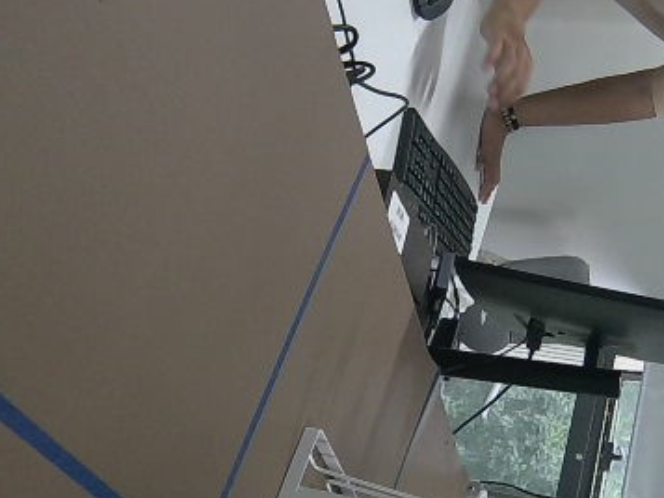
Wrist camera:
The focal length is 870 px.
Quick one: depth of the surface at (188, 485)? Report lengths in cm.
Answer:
Somewhere near 57.6 centimetres.
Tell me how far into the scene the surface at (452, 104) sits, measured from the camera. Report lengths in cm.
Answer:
Looks like 141.6 centimetres.
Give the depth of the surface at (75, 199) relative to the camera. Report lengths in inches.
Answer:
It's about 17.7 inches away.
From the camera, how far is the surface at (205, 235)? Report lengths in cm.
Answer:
56.4 centimetres from the camera.
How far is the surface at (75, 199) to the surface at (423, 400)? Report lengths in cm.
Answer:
Close to 71.2 centimetres.
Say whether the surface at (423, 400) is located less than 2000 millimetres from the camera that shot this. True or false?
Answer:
true
